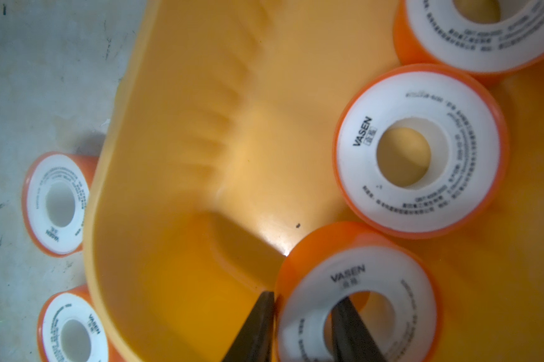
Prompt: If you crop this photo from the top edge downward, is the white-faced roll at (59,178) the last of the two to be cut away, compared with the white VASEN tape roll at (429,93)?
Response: yes

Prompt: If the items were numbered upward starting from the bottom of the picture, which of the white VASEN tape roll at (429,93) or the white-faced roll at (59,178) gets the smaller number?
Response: the white-faced roll

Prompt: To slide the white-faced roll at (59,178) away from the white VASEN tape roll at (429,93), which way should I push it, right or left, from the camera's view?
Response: left

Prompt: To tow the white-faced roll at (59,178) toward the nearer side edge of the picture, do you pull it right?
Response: no

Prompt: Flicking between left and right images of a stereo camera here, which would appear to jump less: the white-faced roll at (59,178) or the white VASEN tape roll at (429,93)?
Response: the white-faced roll

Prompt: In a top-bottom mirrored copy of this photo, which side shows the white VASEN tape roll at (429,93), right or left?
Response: right

